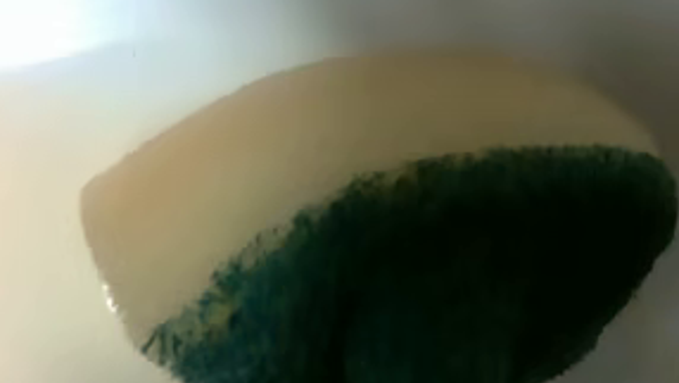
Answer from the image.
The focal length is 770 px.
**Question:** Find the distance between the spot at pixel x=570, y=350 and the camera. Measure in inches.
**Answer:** 3.2

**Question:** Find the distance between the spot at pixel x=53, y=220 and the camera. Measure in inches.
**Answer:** 3.4

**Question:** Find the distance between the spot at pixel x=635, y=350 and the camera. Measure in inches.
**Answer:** 4.1

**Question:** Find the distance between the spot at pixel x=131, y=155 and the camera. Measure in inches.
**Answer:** 3.4

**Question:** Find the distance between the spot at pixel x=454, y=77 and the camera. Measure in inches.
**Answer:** 3.5

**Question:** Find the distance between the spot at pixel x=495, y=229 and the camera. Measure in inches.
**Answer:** 3.0

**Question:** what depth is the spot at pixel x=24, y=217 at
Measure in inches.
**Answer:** 3.4

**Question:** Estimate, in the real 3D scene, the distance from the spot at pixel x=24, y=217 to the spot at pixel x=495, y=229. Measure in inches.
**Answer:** 2.0

